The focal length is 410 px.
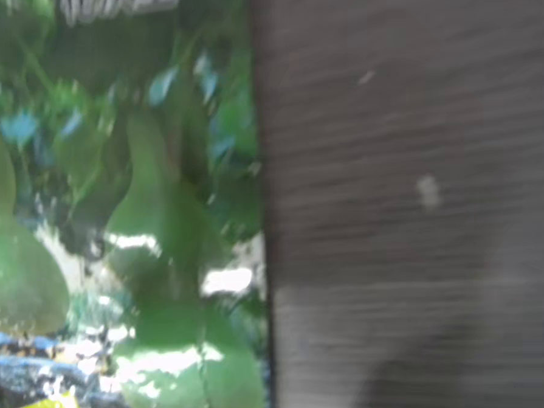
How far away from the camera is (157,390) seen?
10.9cm

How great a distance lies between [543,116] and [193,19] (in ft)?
0.208

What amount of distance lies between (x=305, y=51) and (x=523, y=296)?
0.198ft

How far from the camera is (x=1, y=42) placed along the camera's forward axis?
85 mm

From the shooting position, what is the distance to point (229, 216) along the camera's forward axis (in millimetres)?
91

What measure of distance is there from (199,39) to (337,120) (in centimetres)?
3.1

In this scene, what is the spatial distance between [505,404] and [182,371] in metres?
0.073

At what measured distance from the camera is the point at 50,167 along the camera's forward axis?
92 millimetres

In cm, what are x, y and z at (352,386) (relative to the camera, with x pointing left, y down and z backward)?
(-1.8, 4.0, -10.1)

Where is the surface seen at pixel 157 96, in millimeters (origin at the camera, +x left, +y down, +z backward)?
(25, -21, -84)

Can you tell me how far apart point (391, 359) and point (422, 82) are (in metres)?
0.056

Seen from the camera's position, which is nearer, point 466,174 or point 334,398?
point 466,174

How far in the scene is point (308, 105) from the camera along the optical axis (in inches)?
3.19

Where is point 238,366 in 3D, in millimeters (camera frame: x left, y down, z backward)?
(9, 38, -103)

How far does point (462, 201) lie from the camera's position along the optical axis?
83mm

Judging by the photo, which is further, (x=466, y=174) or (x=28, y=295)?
(x=28, y=295)

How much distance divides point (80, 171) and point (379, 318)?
0.075 meters

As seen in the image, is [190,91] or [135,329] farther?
[135,329]

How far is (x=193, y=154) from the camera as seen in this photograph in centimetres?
8.7

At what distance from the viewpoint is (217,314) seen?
99 millimetres

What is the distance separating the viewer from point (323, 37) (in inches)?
3.02
